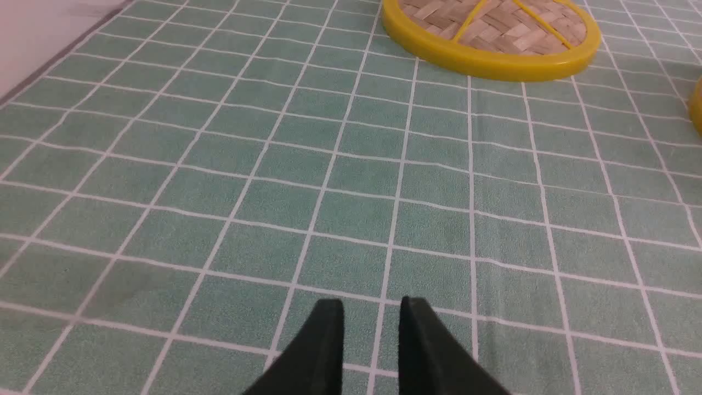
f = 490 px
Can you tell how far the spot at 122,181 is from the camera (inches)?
Looks like 12.2 in.

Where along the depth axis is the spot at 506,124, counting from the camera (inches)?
I'd say 15.4 in.

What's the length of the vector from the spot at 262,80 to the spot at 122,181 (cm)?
Around 14.7 cm.

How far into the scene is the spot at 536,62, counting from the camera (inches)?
17.1 in from the camera.

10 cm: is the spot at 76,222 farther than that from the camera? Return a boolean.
True

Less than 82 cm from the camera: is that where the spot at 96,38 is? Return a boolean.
True

